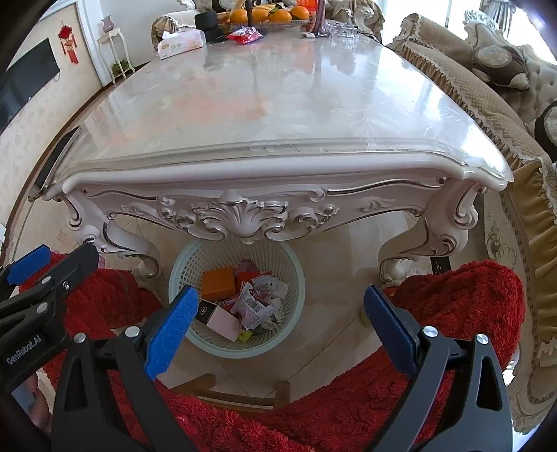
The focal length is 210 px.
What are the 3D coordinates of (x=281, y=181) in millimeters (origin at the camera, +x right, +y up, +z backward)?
(0, 48, -217)

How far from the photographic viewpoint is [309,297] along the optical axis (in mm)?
567

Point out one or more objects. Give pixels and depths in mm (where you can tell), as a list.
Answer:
- orange box [218,281]: 420 mm
- red snack packet [247,34]
- pale green mesh wastebasket [296,277]
- ornate white table [264,181]

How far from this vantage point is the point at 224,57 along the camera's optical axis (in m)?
0.317

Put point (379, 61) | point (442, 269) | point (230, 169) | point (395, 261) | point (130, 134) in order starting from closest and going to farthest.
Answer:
point (230, 169)
point (130, 134)
point (379, 61)
point (395, 261)
point (442, 269)

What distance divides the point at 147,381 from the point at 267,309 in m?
0.320

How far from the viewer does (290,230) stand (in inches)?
12.50

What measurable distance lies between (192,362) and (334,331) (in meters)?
0.402

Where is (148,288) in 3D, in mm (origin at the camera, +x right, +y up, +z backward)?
(-384, -174, -513)

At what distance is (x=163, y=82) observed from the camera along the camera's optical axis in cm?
27.3

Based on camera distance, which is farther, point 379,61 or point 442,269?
point 442,269

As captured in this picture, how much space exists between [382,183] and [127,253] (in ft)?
1.829

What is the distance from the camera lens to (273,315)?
366 mm

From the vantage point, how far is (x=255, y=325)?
1.116ft

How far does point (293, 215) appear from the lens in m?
0.283

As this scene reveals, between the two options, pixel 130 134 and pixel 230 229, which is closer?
pixel 130 134

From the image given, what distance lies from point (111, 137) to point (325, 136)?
0.258 meters

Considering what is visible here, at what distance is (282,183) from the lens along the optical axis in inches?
8.79
